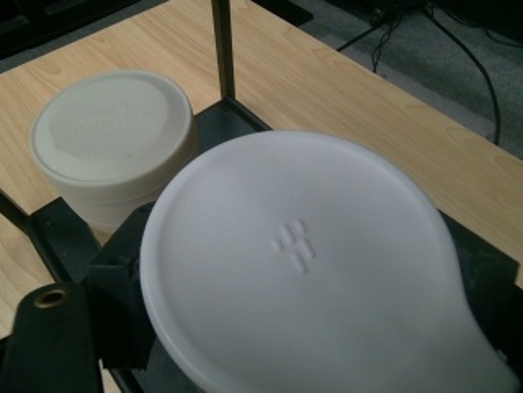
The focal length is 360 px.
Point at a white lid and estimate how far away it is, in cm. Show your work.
Position in the image: (299, 272)
Edges: (141, 262), (456, 262)
Size in the image = 456 − 141 = 315 px
Physical size ≈ 6.3 cm
Distance = focal length × physical size / size in the image = 360 × 6.3 / 315 = 7.2 cm
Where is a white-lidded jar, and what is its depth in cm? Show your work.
Position in the image: (115, 135)
Edges: (55, 186), (180, 88)
Size in the image = √((180 − 55)² + (186 − 88)²) = 159 px
Physical size ≈ 5.6 cm
Distance = focal length × physical size / size in the image = 360 × 5.6 / 159 = 12.7 cm
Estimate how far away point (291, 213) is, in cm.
7.5
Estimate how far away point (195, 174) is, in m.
0.08
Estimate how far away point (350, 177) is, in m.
0.08
